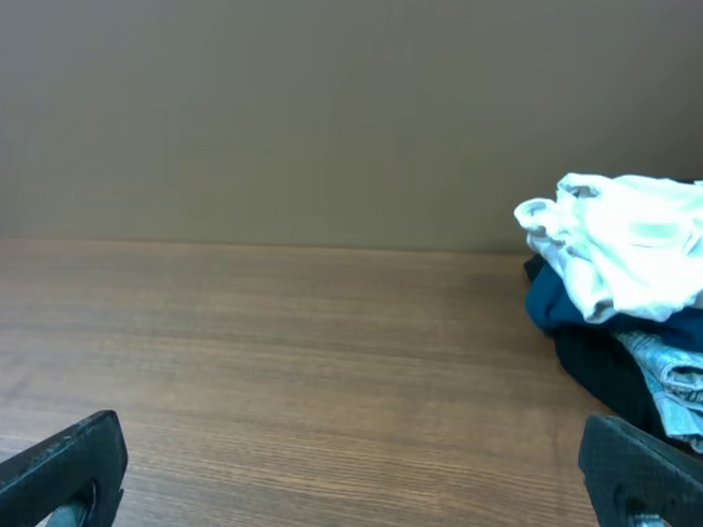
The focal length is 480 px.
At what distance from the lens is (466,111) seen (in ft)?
1.748

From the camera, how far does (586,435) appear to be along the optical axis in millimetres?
94

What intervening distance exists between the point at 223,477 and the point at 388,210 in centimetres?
38.5

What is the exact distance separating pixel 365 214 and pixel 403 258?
7.6 cm

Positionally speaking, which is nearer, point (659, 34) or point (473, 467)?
point (473, 467)

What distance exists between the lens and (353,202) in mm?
614

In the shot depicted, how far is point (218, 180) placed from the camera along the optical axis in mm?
638

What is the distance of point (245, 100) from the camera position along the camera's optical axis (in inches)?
22.82

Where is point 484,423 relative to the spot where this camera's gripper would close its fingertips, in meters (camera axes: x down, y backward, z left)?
(0.083, -0.250, -0.095)

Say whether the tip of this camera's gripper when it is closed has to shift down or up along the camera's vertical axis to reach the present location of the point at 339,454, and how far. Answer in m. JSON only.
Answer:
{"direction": "down", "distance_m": 0.097}

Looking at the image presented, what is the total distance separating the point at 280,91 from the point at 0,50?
0.373 meters

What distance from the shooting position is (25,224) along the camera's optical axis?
2.433ft

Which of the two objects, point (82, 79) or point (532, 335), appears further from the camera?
point (82, 79)

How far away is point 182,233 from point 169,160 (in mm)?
107

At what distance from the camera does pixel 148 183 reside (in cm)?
66.2

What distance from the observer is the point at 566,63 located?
0.487 meters

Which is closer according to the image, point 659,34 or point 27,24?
point 659,34

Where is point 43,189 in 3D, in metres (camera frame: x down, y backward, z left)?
(-0.109, -0.703, 0.452)

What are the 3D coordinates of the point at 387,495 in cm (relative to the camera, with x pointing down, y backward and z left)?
(14.6, -29.7, -2.3)

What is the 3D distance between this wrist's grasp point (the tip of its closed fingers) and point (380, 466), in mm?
245

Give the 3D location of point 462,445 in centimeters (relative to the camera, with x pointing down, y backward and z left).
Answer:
(12.7, -32.8, -7.7)

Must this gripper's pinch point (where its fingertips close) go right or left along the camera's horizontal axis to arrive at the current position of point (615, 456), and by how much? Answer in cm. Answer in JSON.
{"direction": "right", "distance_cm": 4.5}

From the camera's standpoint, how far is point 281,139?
0.593 meters

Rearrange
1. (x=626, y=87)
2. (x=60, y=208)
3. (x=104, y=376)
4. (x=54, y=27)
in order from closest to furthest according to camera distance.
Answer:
(x=104, y=376)
(x=626, y=87)
(x=54, y=27)
(x=60, y=208)

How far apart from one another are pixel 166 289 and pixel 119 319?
0.071 meters

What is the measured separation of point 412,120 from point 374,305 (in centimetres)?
22.0

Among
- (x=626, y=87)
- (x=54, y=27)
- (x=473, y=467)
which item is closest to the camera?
(x=473, y=467)
